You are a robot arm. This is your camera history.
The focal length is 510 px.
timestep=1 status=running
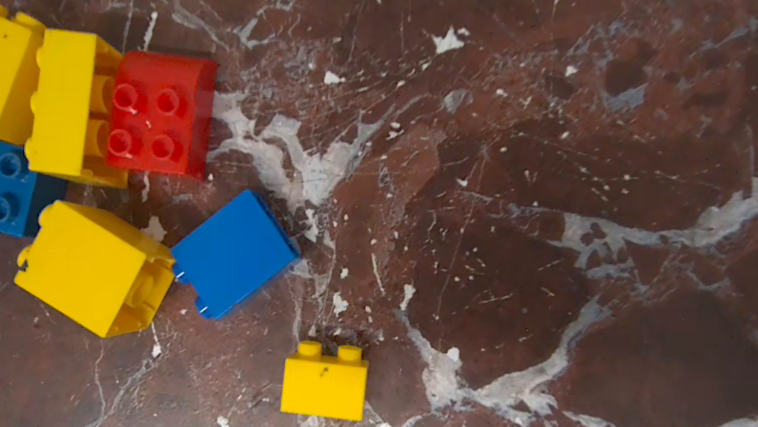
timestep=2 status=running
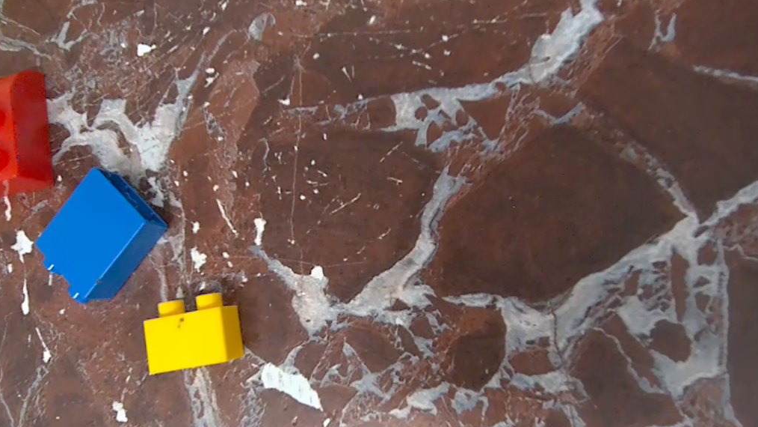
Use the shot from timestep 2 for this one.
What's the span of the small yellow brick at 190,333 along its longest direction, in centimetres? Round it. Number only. 4
